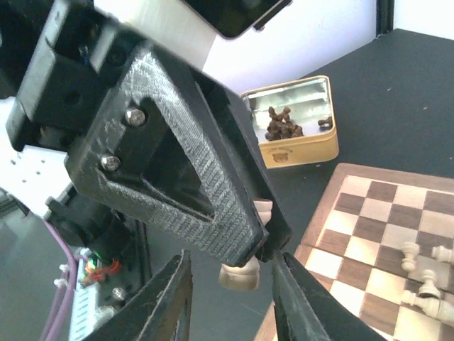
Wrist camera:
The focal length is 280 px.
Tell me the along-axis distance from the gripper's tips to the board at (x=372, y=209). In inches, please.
8.4
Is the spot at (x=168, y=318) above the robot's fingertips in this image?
no
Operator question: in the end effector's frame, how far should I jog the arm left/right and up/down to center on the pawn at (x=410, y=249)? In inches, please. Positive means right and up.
(7.2, -4.7)
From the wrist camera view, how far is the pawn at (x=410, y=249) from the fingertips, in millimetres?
263
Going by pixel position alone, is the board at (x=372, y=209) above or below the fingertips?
above
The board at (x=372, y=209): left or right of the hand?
right
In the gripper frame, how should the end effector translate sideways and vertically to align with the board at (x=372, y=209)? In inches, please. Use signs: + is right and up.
(6.9, -4.6)
